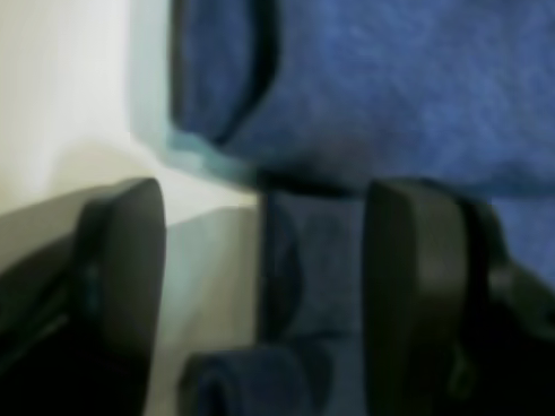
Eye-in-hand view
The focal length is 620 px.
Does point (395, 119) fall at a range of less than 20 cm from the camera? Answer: yes
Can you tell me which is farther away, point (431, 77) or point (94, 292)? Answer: point (431, 77)
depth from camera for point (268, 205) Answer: about 13.2 cm
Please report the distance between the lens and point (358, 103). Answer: about 13.3 cm
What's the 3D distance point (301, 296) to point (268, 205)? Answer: about 2.1 cm
